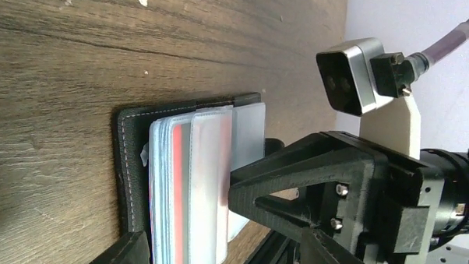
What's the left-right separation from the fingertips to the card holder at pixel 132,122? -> 3.9 centimeters left.
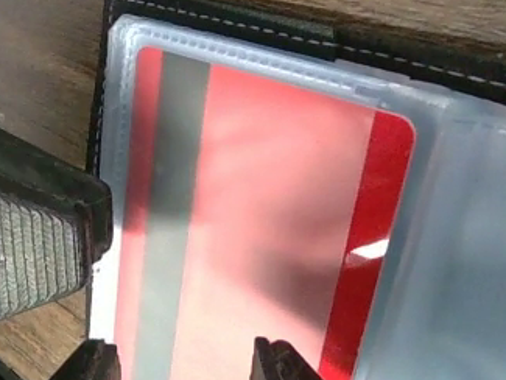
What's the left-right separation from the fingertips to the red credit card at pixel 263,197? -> 1.3 centimeters right.
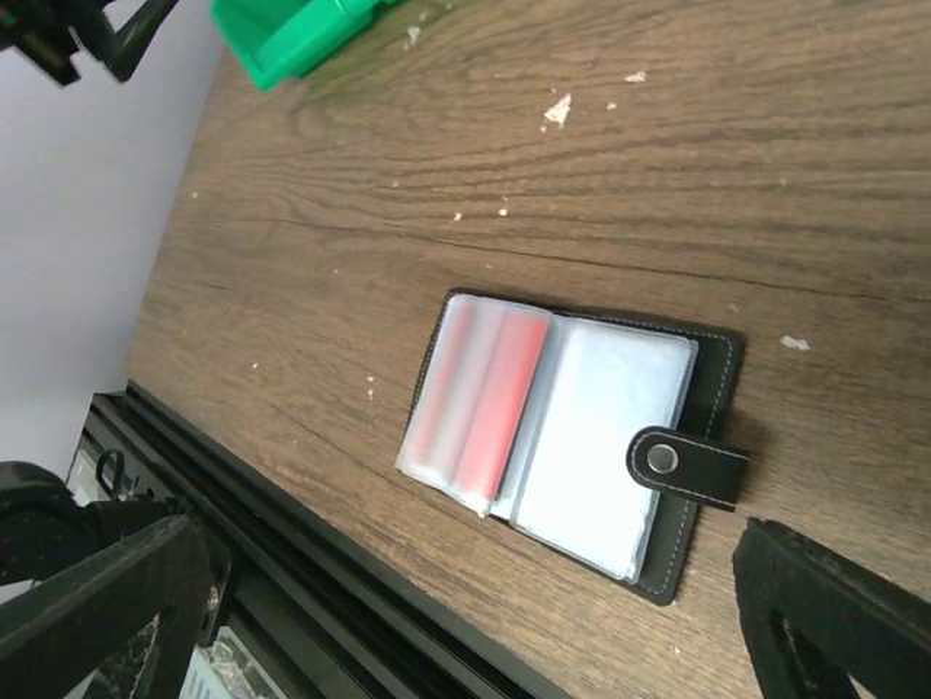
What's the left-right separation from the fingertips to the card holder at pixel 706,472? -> 7.9 centimeters right.
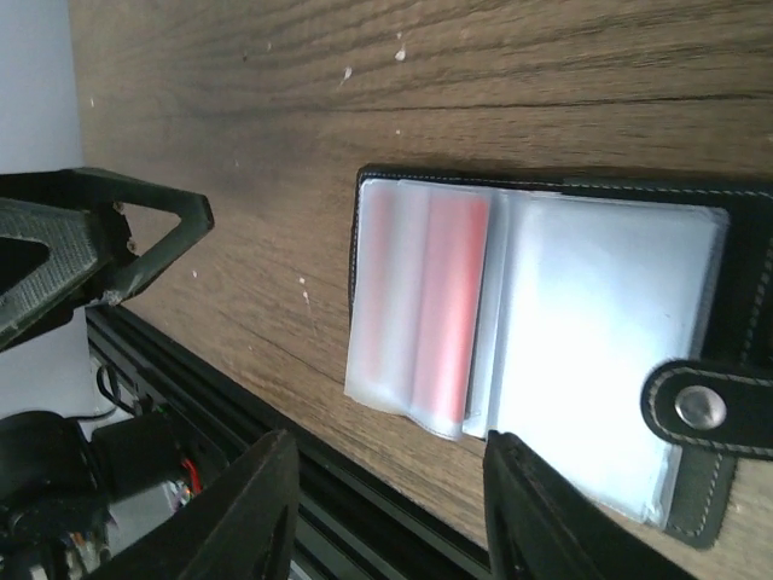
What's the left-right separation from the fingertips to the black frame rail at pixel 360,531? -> 1.6 centimeters left.
